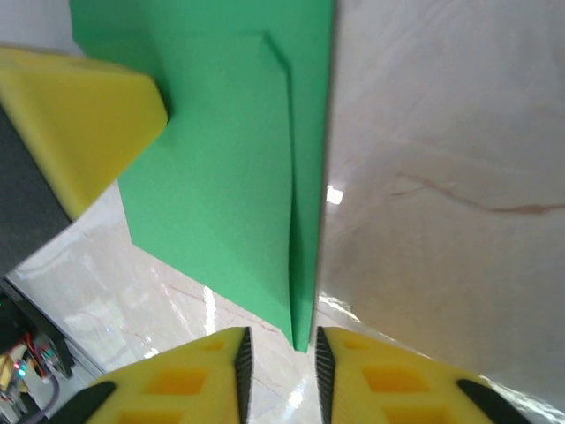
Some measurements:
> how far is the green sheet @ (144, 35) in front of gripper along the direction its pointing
Around 41 mm
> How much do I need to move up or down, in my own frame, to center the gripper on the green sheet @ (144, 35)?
Up: 75 mm
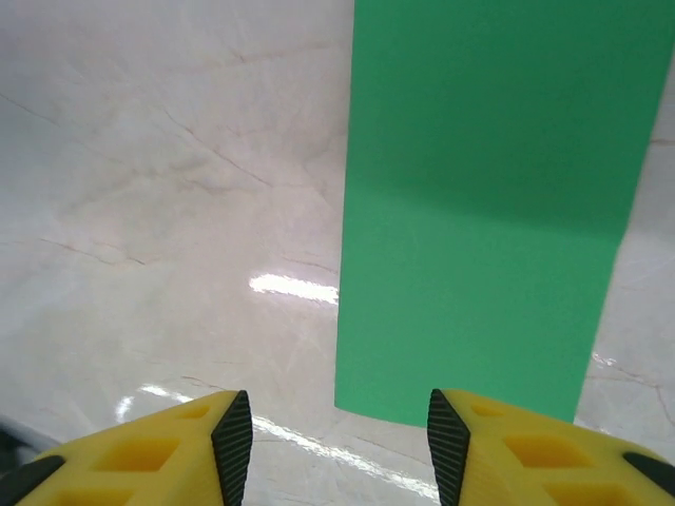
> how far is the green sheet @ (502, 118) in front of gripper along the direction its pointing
Around 78 mm
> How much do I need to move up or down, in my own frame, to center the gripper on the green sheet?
Up: 52 mm
